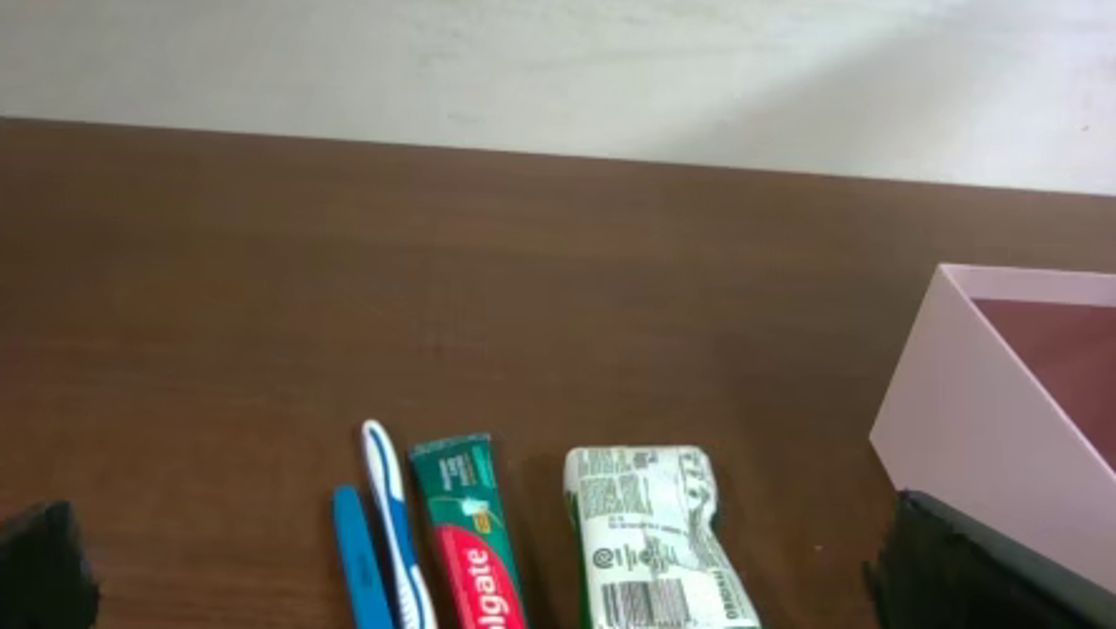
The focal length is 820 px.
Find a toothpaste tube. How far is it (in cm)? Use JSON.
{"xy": [451, 461], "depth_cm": 32.8}
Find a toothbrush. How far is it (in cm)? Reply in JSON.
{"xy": [418, 622], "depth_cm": 26.1}
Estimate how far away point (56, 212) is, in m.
0.514
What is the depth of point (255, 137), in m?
0.637
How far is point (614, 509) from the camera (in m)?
0.286
